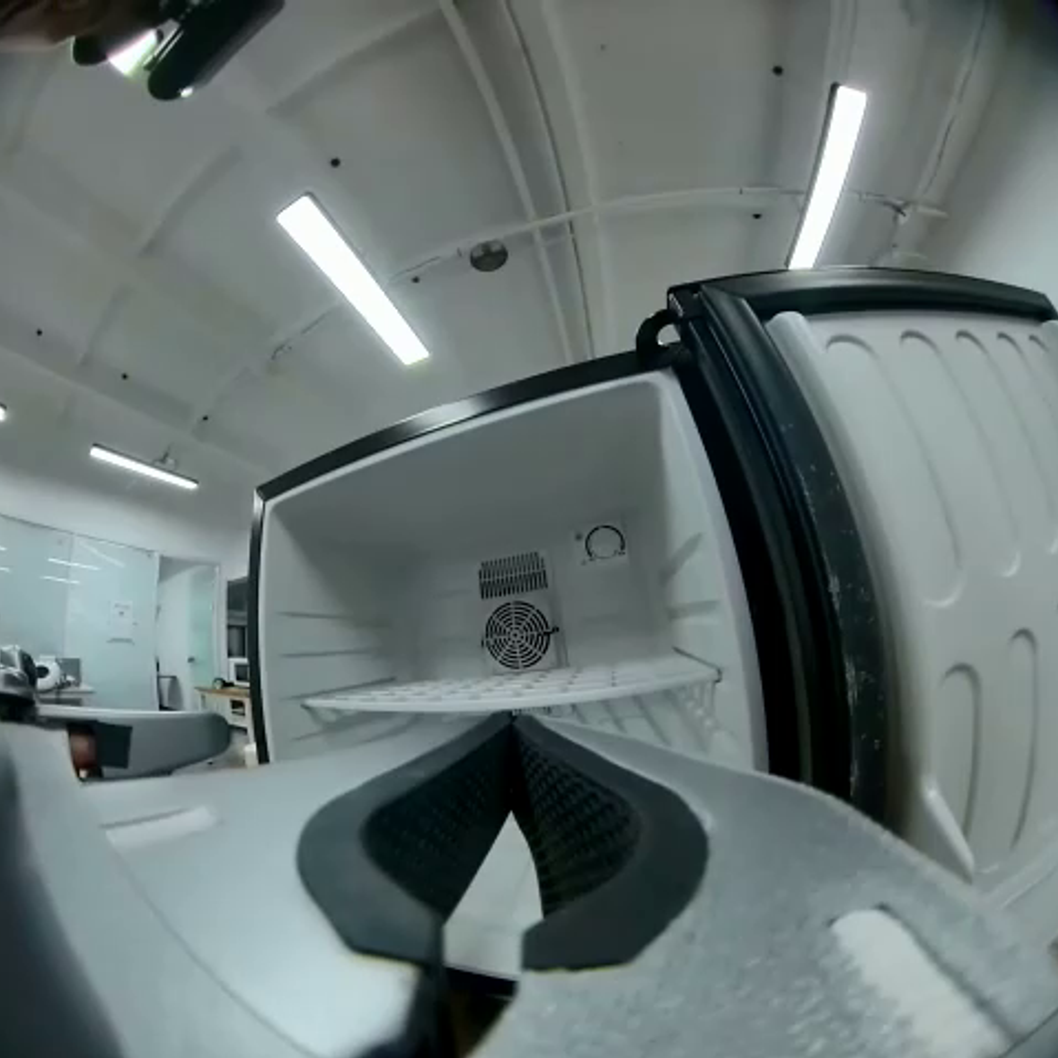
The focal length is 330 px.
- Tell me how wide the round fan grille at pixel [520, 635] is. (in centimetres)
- approximately 8.0 centimetres
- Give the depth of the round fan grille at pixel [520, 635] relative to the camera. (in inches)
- approximately 15.4 inches
